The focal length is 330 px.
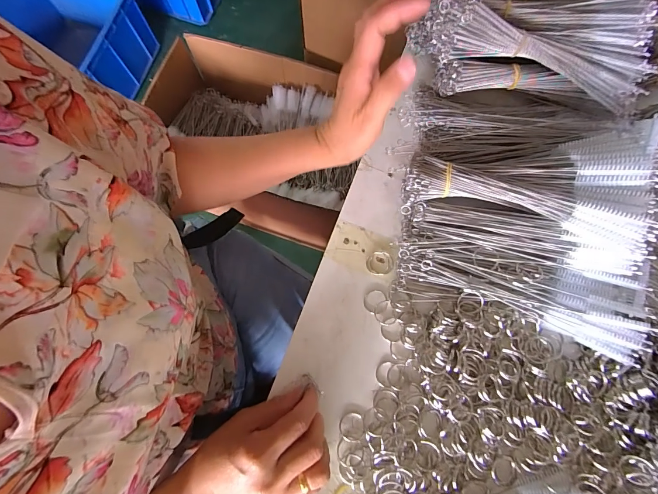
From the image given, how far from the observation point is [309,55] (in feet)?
2.568

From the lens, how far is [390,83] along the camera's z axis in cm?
25.7

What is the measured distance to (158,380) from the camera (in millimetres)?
224

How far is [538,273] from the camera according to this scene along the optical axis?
0.323 m

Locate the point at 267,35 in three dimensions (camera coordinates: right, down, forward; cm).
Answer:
(-25.1, -85.7, 132.7)

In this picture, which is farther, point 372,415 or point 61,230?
point 372,415

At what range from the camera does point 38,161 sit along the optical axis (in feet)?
0.538

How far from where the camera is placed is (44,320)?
0.519 ft

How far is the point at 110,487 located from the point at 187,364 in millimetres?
111

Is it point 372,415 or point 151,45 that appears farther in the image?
point 151,45

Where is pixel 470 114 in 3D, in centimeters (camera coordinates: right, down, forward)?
(15.1, -14.1, 35.0)

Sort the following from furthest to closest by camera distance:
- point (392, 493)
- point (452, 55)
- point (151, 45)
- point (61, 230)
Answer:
point (151, 45) > point (452, 55) > point (392, 493) > point (61, 230)

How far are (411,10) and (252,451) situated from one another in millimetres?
353

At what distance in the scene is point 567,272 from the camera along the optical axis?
317mm

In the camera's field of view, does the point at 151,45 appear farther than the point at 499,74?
Yes

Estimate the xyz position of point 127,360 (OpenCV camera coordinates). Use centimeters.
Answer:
(-12.4, 7.0, 20.2)

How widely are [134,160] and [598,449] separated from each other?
1.557ft

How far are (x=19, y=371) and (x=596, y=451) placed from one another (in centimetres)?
42.7

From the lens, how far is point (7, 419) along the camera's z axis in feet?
0.492

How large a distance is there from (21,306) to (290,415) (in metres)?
0.200

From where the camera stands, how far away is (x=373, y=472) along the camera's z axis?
0.300m

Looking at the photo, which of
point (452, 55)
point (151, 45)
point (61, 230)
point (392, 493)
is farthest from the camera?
point (151, 45)

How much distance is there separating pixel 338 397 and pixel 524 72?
39.8 centimetres
